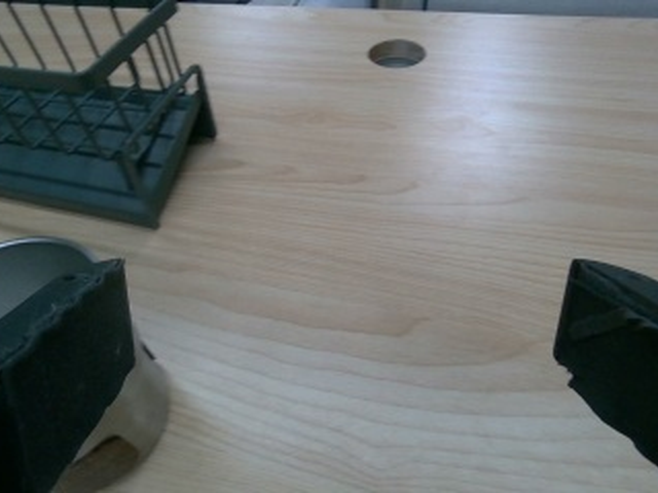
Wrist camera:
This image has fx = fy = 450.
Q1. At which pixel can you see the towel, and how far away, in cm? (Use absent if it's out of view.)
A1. absent

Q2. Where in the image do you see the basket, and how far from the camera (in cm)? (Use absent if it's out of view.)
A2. (46, 124), 26.0 centimetres

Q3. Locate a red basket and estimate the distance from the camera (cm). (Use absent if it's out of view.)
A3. absent

